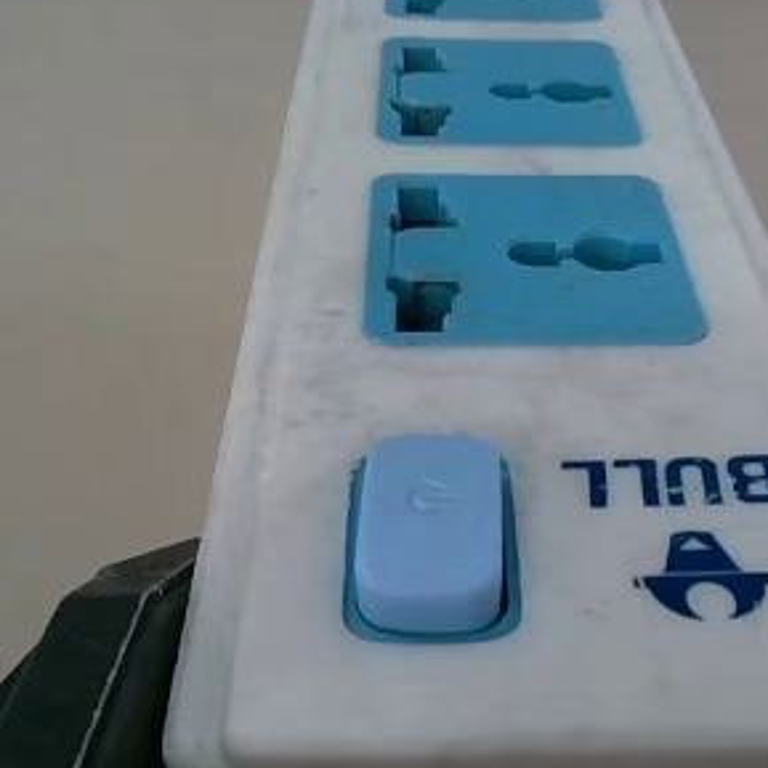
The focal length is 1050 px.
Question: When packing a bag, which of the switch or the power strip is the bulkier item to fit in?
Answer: The power strip

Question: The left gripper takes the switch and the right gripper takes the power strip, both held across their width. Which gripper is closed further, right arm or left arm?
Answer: Left arm

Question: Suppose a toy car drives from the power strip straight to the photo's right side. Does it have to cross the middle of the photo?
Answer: No

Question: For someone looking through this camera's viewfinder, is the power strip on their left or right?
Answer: Right

